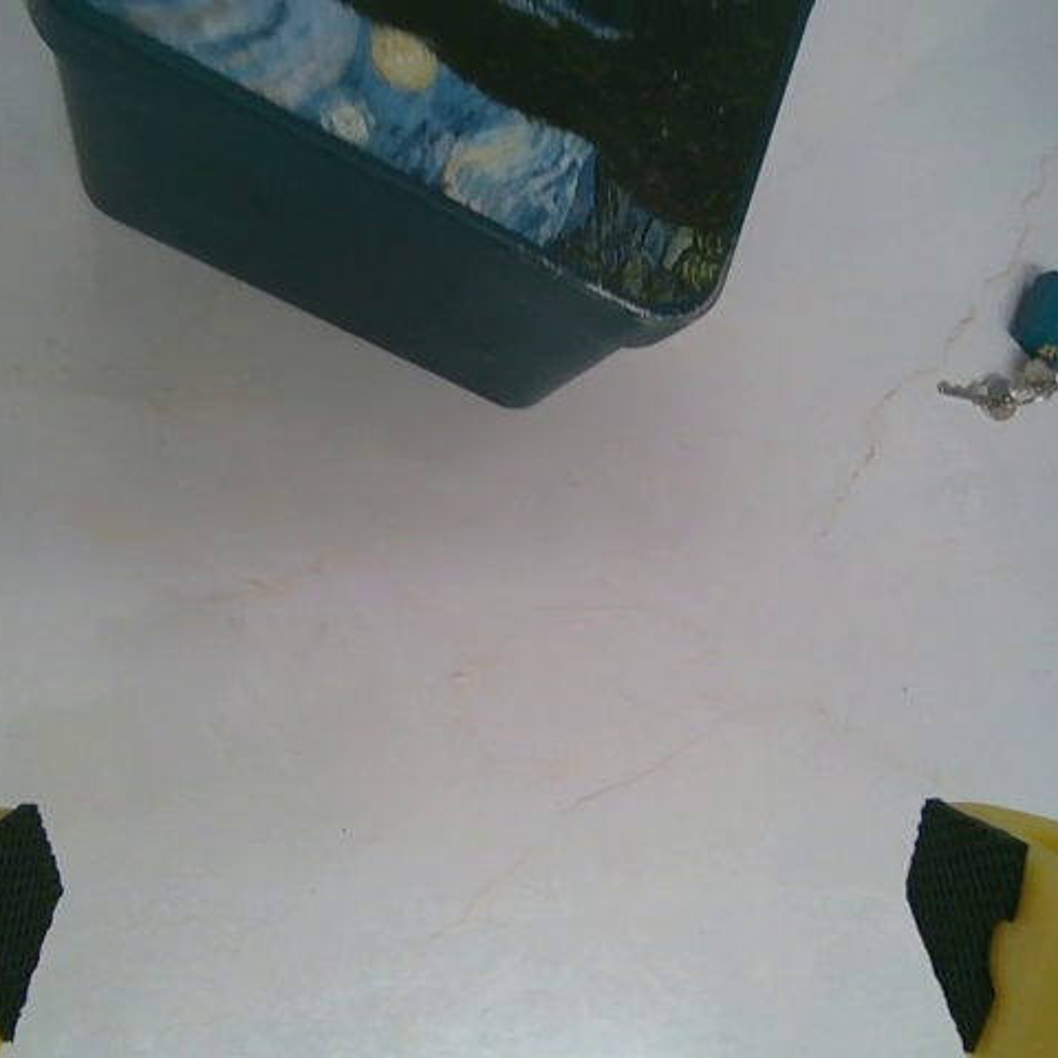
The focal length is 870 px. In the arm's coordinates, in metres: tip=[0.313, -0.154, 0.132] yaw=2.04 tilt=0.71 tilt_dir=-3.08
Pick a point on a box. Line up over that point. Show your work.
Box: at (417, 155)
Spot straight below the gripper: (322, 757)
Gap right in the image ≈ 0.002 m
Gap up in the image ≈ 0.103 m
Image right, in the arm's axes = (cos(yaw), sin(yaw)) = (cos(2.04), sin(2.04)) = (-0.452, 0.892)
Image up, in the arm's axes = (-sin(yaw), cos(yaw)) = (-0.892, -0.452)
Move = gap right · image right + gap up · image up = 0.002 · (-0.452, 0.892) + 0.103 · (-0.892, -0.452) = (-0.093, -0.045) m
Goal = tip + move = (0.313, -0.154) + (-0.093, -0.045) = (0.220, -0.199) m
Distance to move = √((-0.093)² + (-0.045)²) = 0.103 m
Lined up before the move (within 0.02 m)? 0.103 ≥ 0.02, so no
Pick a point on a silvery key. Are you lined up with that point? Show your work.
Silvery key: at (990, 395)
Spot straight below the gripper: (322, 757)
Gap right in the image ≈ 0.212 m
Gap up in the image ≈ 0.106 m
Image right, in the arm's axes = (cos(yaw), sin(yaw)) = (cos(2.04), sin(2.04)) = (-0.452, 0.892)
Image up, in the arm's axes = (-sin(yaw), cos(yaw)) = (-0.892, -0.452)
Move = gap right · image right + gap up · image up = 0.212 · (-0.452, 0.892) + 0.106 · (-0.892, -0.452) = (-0.190, 0.141) m
Goal = tip + move = (0.313, -0.154) + (-0.190, 0.141) = (0.123, -0.013) m
Distance to move = √((-0.190)² + 0.141²) = 0.237 m
Lined up (within 0.02 m)? 0.237 ≥ 0.02, so no
